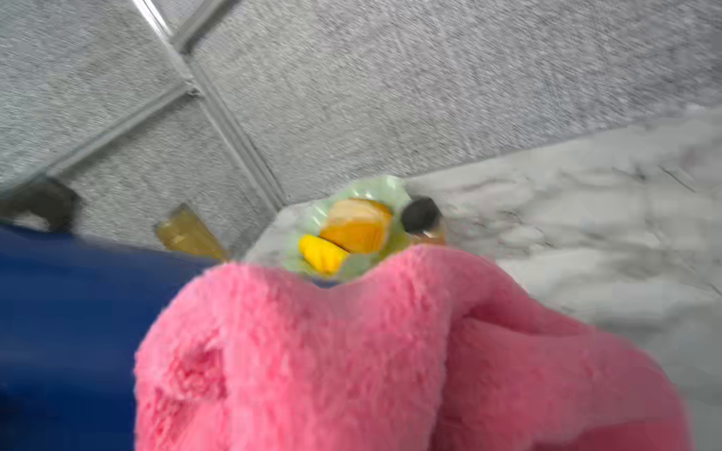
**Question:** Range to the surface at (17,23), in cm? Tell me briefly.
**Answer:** 52.2 centimetres or so.

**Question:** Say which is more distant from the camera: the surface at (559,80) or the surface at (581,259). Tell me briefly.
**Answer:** That's the surface at (559,80).

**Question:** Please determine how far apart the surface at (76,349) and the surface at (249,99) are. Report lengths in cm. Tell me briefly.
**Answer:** About 82.9 centimetres, straight-line.

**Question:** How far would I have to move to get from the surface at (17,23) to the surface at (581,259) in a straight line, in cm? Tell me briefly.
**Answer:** Close to 92.5 centimetres.

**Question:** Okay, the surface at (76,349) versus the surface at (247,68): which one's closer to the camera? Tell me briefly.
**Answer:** The surface at (76,349), it seems.

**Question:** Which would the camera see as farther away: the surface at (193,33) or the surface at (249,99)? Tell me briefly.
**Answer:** The surface at (249,99) is the more distant one.

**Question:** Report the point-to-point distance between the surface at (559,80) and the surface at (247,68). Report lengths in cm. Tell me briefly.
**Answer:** Approximately 61.2 centimetres.

